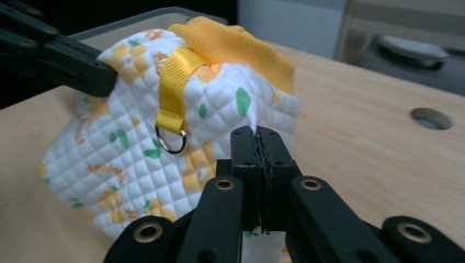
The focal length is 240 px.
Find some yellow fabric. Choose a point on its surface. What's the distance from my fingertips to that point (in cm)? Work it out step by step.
Where the fingertips would meet: at (250, 145), depth ≈ 11.2 cm
Yellow fabric: at (184, 61), depth ≈ 14.4 cm
Ahead = object depth - fingertip depth = 14.4 - 11.2 = 3.2 cm
Right of the fingertips ≈ -3.7 cm
Down from the fingertips ≈ -4.8 cm
Straight-line distance = sqrt(ahead^2 + right^2 + down^2) = sqrt(3.2^2 + (-3.7)^2 + (-4.8)^2) = 6.9 cm
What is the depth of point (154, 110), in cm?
15.1
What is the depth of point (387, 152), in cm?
28.6
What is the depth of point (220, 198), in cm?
6.3
